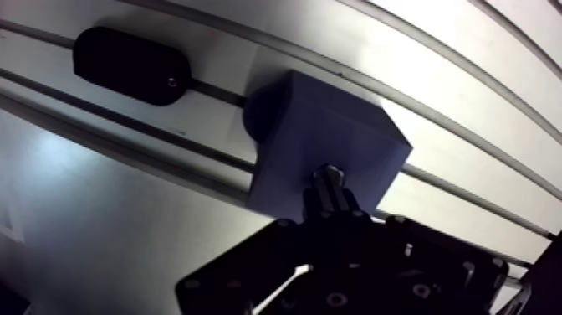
* **the slotted aluminium table at (468,117) distance to camera:** 22.6 centimetres
* **the blue-grey square plastic block at (301,126) distance to camera:** 16.7 centimetres
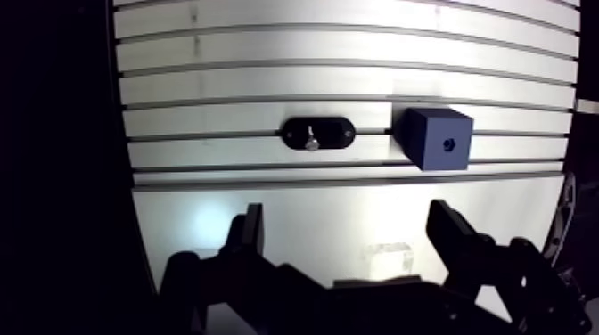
* **the bolt at (312,138) distance to camera:** 44.5 centimetres
* **the blue block at (425,134) distance to camera:** 42.2 centimetres
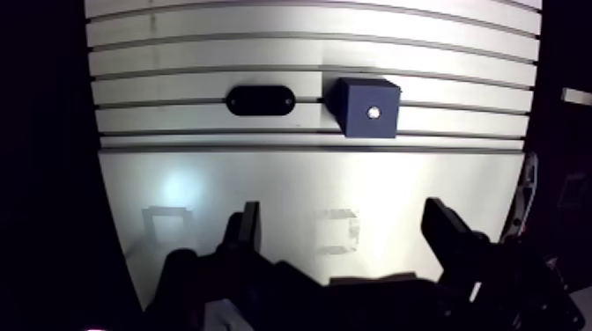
* **the surface at (498,233) distance to camera:** 60.9 centimetres
* **the surface at (273,131) distance to camera:** 53.5 centimetres
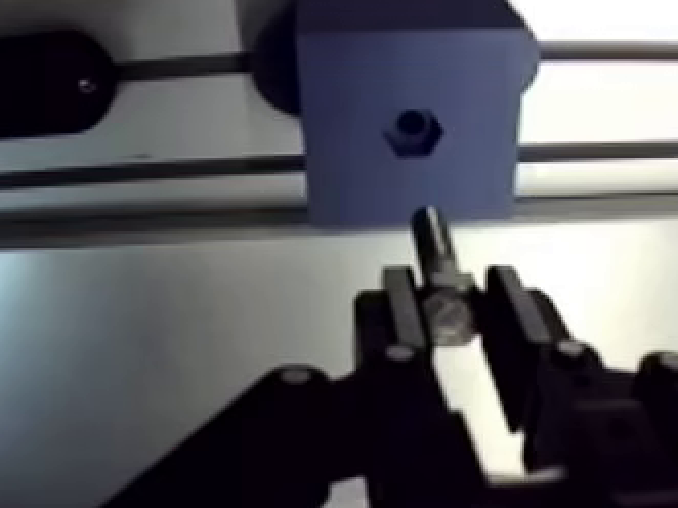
* **the surface at (674,234) distance to camera:** 36.6 centimetres
* **the smooth plate at (62,384) distance to camera:** 42.0 centimetres
